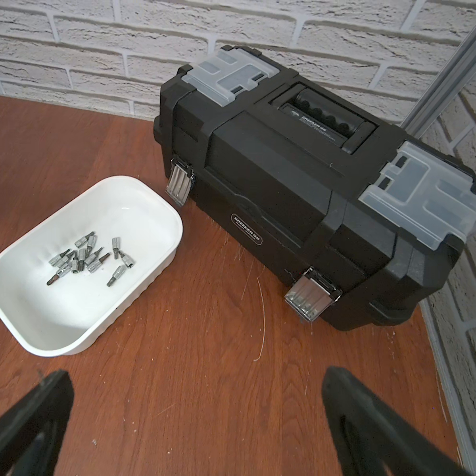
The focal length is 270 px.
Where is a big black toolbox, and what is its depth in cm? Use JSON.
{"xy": [348, 205], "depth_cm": 27.4}
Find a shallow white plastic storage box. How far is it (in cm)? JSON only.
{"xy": [57, 316], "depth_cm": 37.3}
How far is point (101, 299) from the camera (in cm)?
38.9
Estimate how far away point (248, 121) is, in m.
0.331
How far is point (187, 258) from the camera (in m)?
0.434
